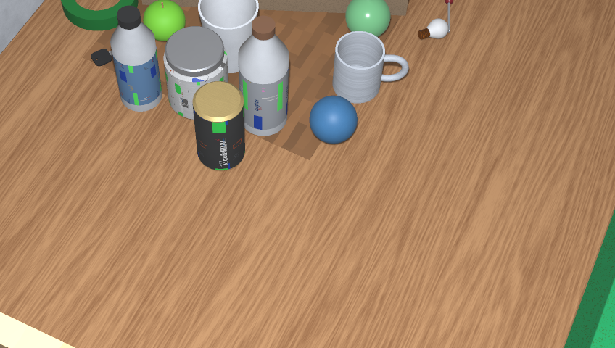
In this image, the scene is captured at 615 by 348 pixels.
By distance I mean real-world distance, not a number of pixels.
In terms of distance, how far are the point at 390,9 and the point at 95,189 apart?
522 mm

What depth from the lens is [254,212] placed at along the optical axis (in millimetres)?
1435

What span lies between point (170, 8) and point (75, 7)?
0.150 meters

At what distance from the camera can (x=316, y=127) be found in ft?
4.789

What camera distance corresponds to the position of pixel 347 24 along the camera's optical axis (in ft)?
5.193

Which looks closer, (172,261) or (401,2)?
(172,261)

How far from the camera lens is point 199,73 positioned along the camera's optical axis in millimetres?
1426

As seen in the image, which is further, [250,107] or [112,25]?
[112,25]

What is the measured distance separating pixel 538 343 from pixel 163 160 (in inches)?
21.84

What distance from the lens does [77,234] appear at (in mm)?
1408

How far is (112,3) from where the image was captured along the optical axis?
1627 millimetres

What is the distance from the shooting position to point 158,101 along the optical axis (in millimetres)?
1524

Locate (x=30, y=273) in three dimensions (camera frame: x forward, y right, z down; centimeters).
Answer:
(137.4, -35.4, 12.8)

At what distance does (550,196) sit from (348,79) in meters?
0.321

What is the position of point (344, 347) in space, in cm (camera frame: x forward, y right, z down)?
(133.3, 4.5, 21.6)

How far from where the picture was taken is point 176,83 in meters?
1.449

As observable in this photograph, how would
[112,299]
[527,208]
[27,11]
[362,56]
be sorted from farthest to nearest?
[27,11], [362,56], [527,208], [112,299]

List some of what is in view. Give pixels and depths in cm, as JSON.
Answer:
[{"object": "bottle", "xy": [264, 78], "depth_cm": 139.4}, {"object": "can", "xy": [219, 125], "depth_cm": 137.4}]
